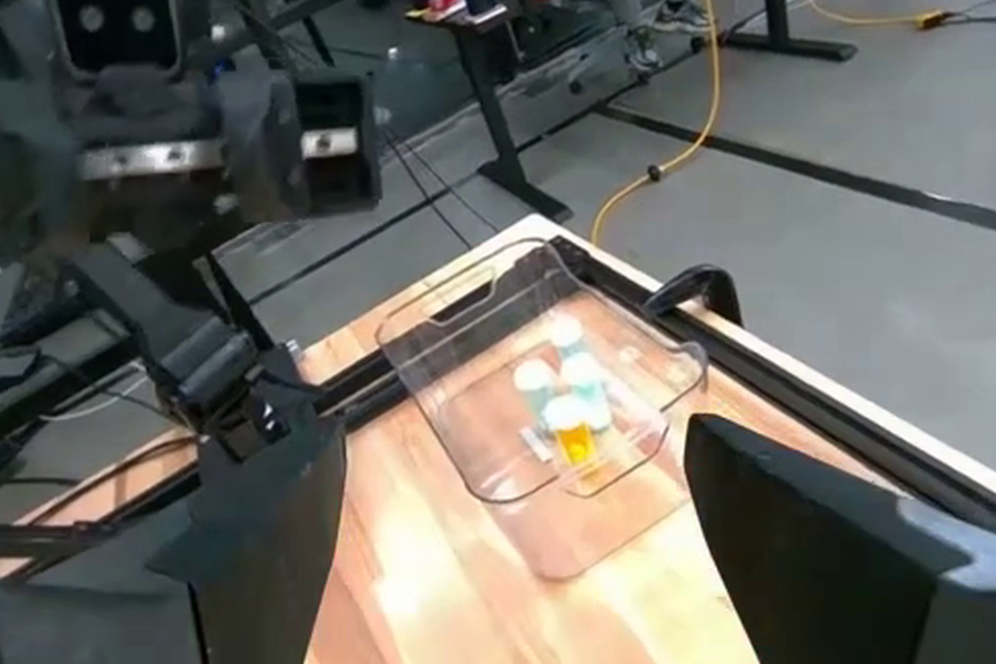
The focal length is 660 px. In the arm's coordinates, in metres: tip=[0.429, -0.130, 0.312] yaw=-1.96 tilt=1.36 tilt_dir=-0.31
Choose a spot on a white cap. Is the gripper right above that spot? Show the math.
White cap: at (532, 377)
Going straight down, the gripper lands: below the image
Offset right in the image ≈ -0.043 m
Offset up in the image ≈ 0.323 m
Image right, in the arm's axes = (cos(yaw), sin(yaw)) = (cos(-1.96), sin(-1.96)) = (-0.379, -0.925)
Image up, in the arm's axes = (-sin(yaw), cos(yaw)) = (0.925, -0.379)
Move = offset right × image right + offset up × image up = -0.043 × (-0.379, -0.925) + 0.323 × (0.925, -0.379) = (0.315, -0.083) m
Goal = tip + move = (0.429, -0.130) + (0.315, -0.083) = (0.744, -0.213) m
Length of the move = √(0.315² + (-0.083)²) = 0.326 m
Lined up (within 0.02 m)? 0.326 ≥ 0.02, so no
